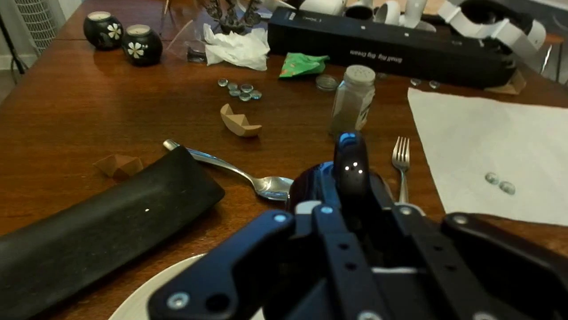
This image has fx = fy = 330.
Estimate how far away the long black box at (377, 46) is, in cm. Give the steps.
Real size ≈ 47.4 cm
Edge pixels: (267, 27), (515, 71)
Size in pixels = √((515 - 267)² + (71 - 27)²) = 252 px
Distance from the camera = focal length × real size / size in pixels = 330 × 47.4 / 252 = 62.1 cm
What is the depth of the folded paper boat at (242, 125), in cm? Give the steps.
Real size ≈ 6.5 cm
Edge pixels: (220, 111), (257, 135)
Size in pixels = √((257 - 220)² + (135 - 111)²) = 44 px
Distance from the camera = focal length × real size / size in pixels = 330 × 6.5 / 44 = 48.8 cm
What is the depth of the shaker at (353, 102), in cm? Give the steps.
Real size ≈ 5.1 cm
Edge pixels: (335, 96), (369, 107)
Size in pixels = √((369 - 335)² + (107 - 96)²) = 36 px
Distance from the camera = focal length × real size / size in pixels = 330 × 5.1 / 36 = 46.7 cm
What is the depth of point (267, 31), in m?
0.64
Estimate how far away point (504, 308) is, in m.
0.07
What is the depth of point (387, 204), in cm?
13.5
